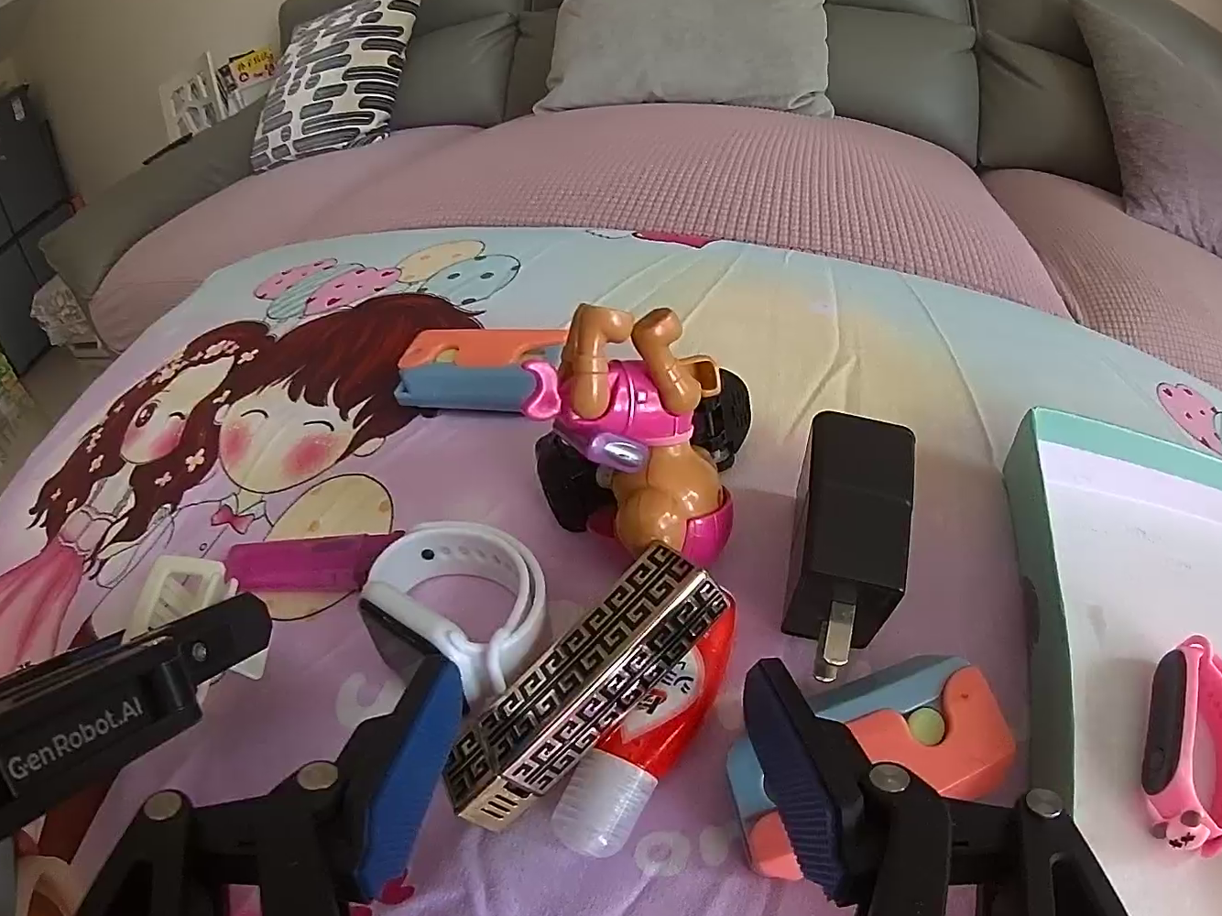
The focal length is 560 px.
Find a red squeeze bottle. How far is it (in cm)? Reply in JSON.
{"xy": [671, 724], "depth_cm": 12.5}
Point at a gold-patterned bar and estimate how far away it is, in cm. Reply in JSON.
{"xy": [588, 687], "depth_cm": 11.7}
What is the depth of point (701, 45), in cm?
51.9
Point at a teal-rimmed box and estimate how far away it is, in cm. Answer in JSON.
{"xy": [1037, 531], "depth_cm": 12.9}
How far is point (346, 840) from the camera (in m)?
0.062
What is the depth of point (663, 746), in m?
0.122
